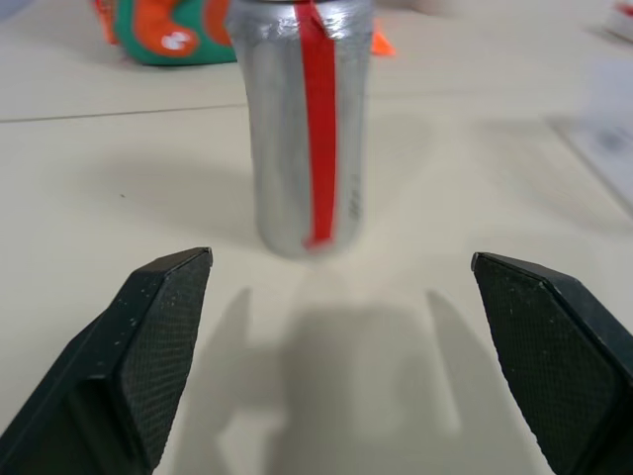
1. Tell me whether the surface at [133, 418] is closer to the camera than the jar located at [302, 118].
Yes.
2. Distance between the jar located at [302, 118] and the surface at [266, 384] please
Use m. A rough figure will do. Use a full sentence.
The distance from the jar located at [302, 118] to the surface at [266, 384] is 0.09m.
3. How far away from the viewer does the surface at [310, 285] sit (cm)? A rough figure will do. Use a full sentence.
Measured from the camera, the surface at [310, 285] is 17cm away.
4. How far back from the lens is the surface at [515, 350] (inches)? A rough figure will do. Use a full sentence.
Seen from the camera, the surface at [515, 350] lies at a depth of 3in.
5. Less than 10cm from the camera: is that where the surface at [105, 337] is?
Yes.
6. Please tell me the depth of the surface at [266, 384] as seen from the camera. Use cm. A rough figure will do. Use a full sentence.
Measured from the camera, the surface at [266, 384] is 13cm away.
